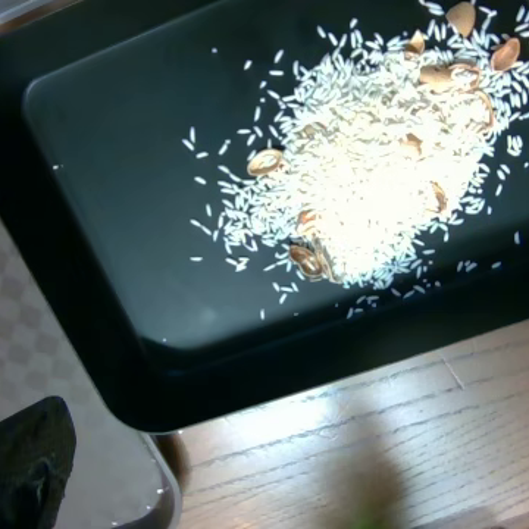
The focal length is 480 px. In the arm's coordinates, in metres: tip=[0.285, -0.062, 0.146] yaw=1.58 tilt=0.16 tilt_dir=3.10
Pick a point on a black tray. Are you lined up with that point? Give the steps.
Black tray: pixel (88, 63)
Spot straight below the gripper: (297, 249)
Gap right in the picture ~ -0.098 m
Gap up in the picture ~ 0.088 m
Picture right, in the arm's axes = (cos(yaw), sin(yaw)) = (cos(1.58), sin(1.58)) = (-0.009, 1.000)
Picture up, in the arm's axes = (-sin(yaw), cos(yaw)) = (-1.000, -0.009)
Move = gap right * picture right + gap up * picture up = -0.098 * (-0.009, 1.000) + 0.088 * (-1.000, -0.009) = (-0.087, -0.099) m
Target = tip + move = (0.285, -0.062) + (-0.087, -0.099) = (0.198, -0.161) m
Distance to move = sqrt((-0.087)**2 + (-0.099)**2) = 0.132 m
Lined up (within 0.02 m)? 0.132 >= 0.02, so no
